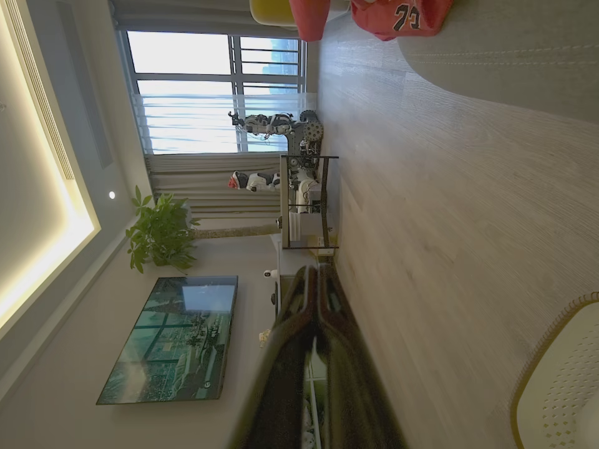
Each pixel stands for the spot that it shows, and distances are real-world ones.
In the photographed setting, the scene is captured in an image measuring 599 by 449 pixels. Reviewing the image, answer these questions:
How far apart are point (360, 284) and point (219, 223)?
2.185m

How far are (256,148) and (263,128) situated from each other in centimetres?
47.9

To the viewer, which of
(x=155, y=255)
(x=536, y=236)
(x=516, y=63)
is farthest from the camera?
(x=155, y=255)

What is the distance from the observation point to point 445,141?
0.874 m

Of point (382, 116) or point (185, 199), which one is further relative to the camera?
point (185, 199)

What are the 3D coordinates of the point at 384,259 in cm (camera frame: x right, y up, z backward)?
(40.7, -17.1, -147.4)

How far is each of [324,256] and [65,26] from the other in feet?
10.350

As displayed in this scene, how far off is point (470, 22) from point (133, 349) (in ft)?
9.570

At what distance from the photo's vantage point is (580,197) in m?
0.473

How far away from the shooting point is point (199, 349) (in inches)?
95.57

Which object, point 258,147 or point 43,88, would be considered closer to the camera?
point 43,88

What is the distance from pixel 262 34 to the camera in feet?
10.423

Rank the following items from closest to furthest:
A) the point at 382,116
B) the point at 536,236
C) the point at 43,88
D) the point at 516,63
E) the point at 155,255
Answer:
1. the point at 516,63
2. the point at 536,236
3. the point at 382,116
4. the point at 43,88
5. the point at 155,255

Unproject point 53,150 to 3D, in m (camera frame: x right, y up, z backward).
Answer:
(-2.233, 0.673, -2.863)

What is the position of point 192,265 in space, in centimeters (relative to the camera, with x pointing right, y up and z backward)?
(-110.4, -43.2, -325.6)

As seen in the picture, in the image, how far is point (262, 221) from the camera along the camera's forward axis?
11.568 ft

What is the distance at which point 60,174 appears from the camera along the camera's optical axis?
117.48 inches

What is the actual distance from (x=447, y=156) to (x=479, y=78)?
62.2 cm

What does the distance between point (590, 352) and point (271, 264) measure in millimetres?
2844

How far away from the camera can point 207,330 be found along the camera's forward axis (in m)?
2.561

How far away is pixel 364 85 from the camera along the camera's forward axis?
5.511 feet

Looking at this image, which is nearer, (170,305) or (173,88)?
(170,305)

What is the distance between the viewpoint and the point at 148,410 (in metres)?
2.115
